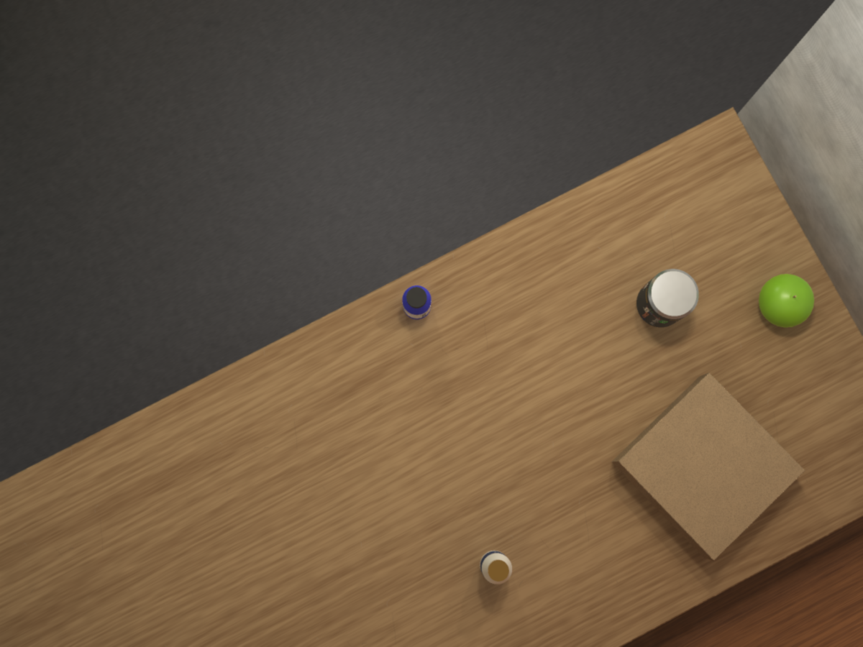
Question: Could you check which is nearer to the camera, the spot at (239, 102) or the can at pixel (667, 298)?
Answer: can at pixel (667, 298)

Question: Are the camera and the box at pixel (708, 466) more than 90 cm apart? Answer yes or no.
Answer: yes

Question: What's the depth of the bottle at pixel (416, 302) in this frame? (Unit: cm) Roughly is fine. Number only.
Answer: 181

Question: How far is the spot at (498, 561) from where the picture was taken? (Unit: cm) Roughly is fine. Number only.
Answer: 174

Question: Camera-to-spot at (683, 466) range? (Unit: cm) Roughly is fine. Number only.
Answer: 180

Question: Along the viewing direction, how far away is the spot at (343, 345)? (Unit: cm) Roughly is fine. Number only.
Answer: 189

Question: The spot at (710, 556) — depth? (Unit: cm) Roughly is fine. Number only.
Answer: 179

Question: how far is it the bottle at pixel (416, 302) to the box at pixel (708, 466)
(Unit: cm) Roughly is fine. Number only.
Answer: 49

